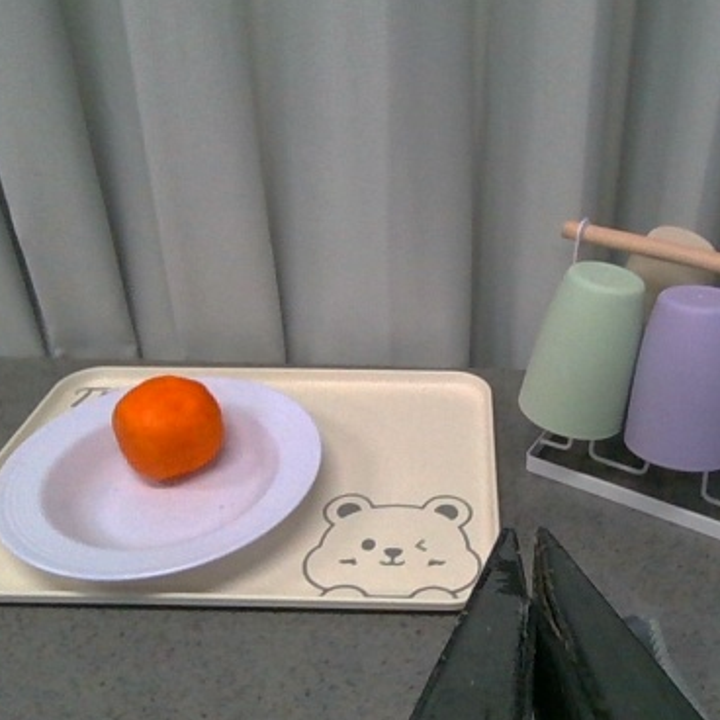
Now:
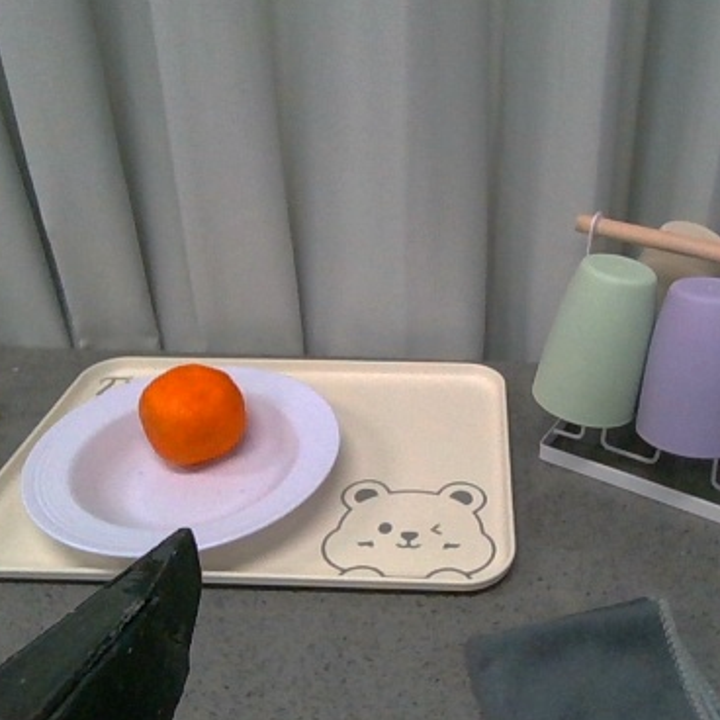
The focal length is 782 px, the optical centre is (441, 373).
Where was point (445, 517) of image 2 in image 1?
[429, 532]
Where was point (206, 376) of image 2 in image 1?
[181, 388]
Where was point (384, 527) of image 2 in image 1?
[367, 543]
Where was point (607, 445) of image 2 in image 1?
[595, 455]
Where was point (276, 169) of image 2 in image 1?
[255, 174]
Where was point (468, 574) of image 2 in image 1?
[454, 592]
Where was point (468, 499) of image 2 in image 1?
[453, 514]
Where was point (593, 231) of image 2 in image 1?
[580, 238]
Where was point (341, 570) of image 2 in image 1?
[323, 589]
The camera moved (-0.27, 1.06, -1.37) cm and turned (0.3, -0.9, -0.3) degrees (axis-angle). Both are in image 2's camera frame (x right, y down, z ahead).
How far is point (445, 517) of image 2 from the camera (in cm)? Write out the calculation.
In image 1: (429, 532)
Lens distortion: small
With the camera's turn undone = (429, 532) rotated by (-0.3, 0.9, 0.3) degrees = (440, 536)
Parallax in y = 536 - 517 = 19 px
Pixels from centre = 536 - 373 = 163 px
Depth = (focal length * move down - pixels from centre * move ahead) / parallax = (782 * 1.06 - 163 * (-1.37)) / 19 = (828.92 - (-223.31)) / 19 = 1052.23 / 19 = 55.4 cm
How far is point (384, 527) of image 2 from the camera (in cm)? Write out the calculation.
In image 1: (367, 543)
Lens distortion: small
With the camera's turn undone = (367, 543) rotated by (-0.3, 0.9, 0.3) degrees = (378, 547)
Parallax in y = 547 - 527 = 20 px
Pixels from centre = 547 - 373 = 174 px
Depth = (focal length * move down - pixels from centre * move ahead) / parallax = (782 * 1.06 - 174 * (-1.37)) / 20 = (828.92 - (-238.38)) / 20 = 1067.3 / 20 = 53.4 cm
